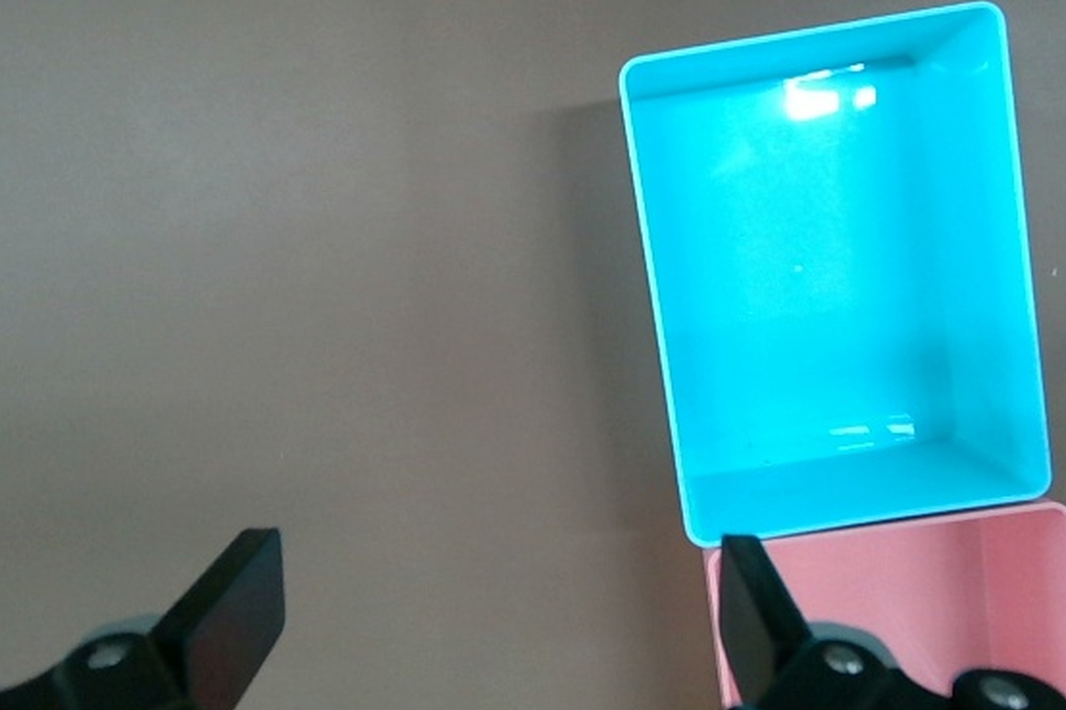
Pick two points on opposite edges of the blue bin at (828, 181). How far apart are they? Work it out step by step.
Real size ≈ 24.8 cm
Edge pixels: (655, 302), (1027, 247)
Apparent size = sqrt((1027 - 655)^2 + (302 - 247)^2) = 376 px
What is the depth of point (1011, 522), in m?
0.534
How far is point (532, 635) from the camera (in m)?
0.597
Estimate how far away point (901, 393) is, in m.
0.573
